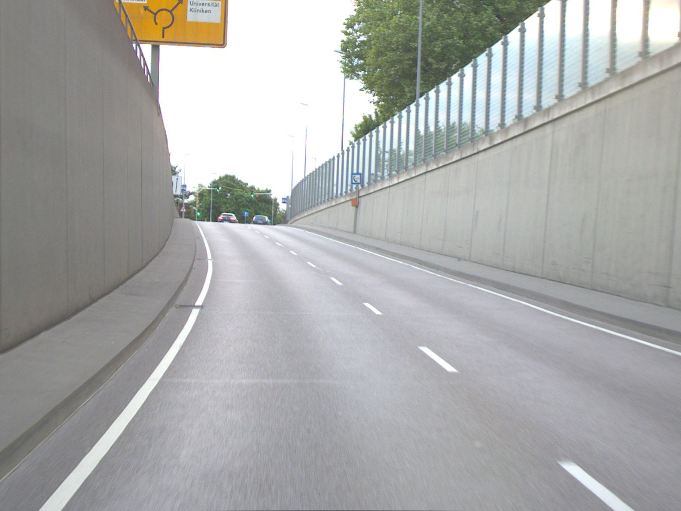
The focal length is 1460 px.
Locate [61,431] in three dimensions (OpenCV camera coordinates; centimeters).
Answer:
(-206, 129, 1075)

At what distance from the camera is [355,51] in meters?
78.8

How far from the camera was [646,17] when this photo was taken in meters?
28.9

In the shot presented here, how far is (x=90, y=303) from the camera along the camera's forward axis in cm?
2046

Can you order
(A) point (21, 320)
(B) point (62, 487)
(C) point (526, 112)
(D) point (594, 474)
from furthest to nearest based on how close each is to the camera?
(C) point (526, 112) → (A) point (21, 320) → (D) point (594, 474) → (B) point (62, 487)

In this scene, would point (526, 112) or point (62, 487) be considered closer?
point (62, 487)

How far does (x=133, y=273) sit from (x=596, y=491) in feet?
62.8

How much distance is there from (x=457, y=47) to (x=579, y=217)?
1534 inches

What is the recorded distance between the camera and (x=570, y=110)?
34.4 meters

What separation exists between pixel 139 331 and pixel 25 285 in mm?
3576

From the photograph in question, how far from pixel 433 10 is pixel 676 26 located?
1774 inches

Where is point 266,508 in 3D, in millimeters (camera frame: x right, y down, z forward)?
(-417, 1414, 8223)

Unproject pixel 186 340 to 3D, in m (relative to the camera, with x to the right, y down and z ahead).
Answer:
(-2.02, 1.12, 19.16)

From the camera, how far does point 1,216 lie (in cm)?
1384

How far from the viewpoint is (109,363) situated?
14.7m

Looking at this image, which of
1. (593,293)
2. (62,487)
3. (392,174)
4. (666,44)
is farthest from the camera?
(392,174)

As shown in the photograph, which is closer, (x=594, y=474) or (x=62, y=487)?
(x=62, y=487)

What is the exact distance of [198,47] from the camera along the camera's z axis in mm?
43758

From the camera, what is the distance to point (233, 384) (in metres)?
14.5

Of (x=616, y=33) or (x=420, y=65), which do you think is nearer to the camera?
(x=616, y=33)

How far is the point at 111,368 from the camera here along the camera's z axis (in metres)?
14.2

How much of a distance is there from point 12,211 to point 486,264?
3052cm

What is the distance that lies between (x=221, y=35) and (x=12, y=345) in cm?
3038
